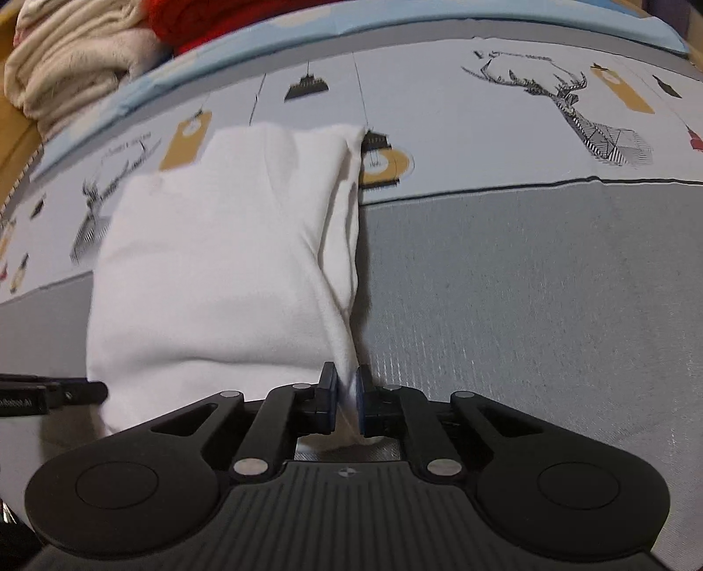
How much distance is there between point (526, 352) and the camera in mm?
177

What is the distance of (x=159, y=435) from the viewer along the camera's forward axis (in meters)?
0.061

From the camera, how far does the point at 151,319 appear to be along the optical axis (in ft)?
0.599

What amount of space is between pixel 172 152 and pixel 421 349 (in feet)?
1.282

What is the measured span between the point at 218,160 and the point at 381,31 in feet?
1.313

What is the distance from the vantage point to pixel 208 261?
0.188 m

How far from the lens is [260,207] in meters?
0.198

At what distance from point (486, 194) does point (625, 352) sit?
15.8 centimetres

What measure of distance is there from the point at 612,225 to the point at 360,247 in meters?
0.209

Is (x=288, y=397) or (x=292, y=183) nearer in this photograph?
(x=288, y=397)

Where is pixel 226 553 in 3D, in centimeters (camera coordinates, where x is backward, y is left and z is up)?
(-3.5, 1.8, -3.8)

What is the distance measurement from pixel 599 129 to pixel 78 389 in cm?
53.7

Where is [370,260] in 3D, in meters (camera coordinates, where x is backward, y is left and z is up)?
(-0.227, -0.015, 0.024)

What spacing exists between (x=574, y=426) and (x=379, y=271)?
16.4 cm

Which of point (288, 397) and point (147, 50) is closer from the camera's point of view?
point (288, 397)

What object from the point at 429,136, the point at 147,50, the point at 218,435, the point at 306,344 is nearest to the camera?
the point at 218,435

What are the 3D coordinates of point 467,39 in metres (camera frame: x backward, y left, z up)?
(-0.362, -0.181, 0.386)

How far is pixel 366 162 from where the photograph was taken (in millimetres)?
271

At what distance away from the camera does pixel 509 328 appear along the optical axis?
0.186 meters

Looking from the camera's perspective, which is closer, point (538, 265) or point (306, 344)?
point (306, 344)

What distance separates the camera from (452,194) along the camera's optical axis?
0.238m

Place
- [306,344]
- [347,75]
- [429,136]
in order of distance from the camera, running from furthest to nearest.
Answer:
[347,75] → [429,136] → [306,344]

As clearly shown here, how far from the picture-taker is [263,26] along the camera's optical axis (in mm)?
491
